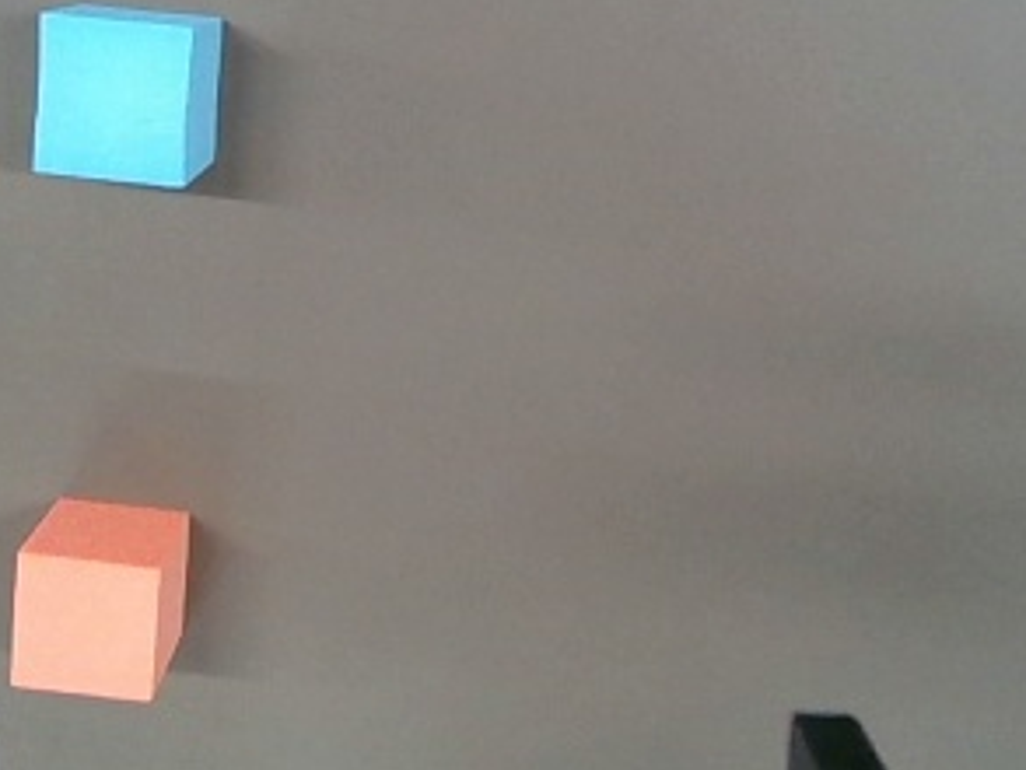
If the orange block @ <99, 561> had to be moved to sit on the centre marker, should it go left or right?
Right
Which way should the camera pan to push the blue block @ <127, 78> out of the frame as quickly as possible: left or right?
Right
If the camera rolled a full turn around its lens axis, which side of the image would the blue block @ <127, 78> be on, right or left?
Left
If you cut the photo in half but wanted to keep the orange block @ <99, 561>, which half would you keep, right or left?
Left
